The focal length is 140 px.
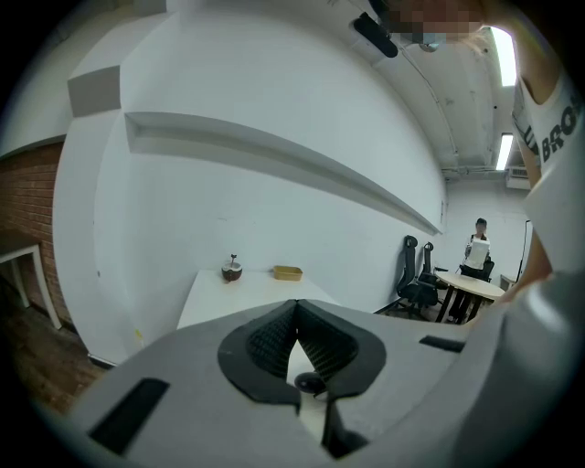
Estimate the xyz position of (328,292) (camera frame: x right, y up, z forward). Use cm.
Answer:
(28.8, -51.2, 112.2)

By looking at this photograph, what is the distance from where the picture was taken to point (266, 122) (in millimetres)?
614

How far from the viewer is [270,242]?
2.792 feet

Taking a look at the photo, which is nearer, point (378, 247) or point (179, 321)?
point (179, 321)

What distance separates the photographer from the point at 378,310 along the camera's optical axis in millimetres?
1635

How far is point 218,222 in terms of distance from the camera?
71.1cm

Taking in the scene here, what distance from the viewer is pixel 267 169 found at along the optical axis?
2.582 feet

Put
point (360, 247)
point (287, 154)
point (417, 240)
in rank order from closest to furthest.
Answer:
point (287, 154), point (360, 247), point (417, 240)

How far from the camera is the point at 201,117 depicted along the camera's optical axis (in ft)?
1.563

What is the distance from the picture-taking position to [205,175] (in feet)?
2.128

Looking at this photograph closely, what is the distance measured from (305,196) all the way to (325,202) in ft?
0.568

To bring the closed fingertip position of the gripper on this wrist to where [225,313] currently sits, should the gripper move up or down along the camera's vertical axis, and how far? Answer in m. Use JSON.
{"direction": "down", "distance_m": 0.225}

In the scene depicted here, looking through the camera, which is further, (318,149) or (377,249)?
(377,249)

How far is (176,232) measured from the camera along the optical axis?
2.039 feet

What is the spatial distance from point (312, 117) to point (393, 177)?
1.036m

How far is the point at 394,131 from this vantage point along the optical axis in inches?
47.24

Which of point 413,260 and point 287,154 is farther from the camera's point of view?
point 413,260

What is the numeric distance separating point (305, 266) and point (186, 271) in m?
0.771

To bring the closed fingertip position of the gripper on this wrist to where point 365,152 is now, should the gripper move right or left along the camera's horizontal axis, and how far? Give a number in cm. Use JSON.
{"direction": "right", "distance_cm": 57.0}

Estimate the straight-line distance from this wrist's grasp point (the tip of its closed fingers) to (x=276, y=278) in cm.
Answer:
72.2

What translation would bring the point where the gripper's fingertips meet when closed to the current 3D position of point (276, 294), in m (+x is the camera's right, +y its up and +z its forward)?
(-0.096, -0.239, 0.506)

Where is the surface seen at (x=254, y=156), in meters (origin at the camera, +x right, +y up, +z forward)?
(-0.242, 0.454, 0.744)

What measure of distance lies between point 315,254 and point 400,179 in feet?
4.311

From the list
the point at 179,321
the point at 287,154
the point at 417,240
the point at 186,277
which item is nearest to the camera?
the point at 179,321

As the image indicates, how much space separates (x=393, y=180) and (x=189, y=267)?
185.7 cm

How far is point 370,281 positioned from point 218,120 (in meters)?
1.855

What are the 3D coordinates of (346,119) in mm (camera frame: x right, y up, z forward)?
(404, 890, 862)
